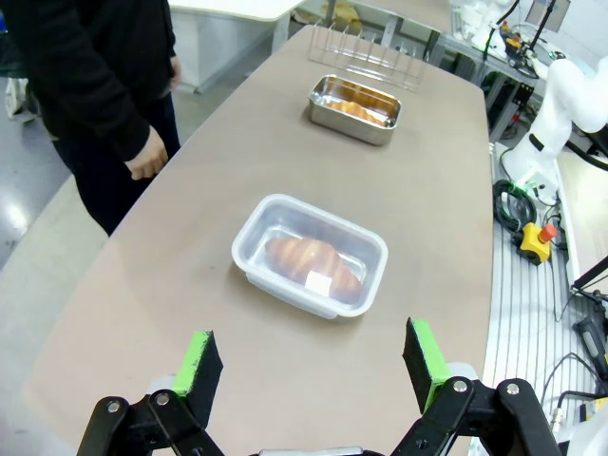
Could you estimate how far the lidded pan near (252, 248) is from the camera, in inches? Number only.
19.1
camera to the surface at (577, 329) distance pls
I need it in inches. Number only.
25.9
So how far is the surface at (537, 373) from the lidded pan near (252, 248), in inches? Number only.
25.7
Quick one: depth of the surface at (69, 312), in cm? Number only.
39.8
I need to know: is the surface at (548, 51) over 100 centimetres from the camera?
Yes.
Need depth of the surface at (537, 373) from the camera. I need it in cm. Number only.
58.4
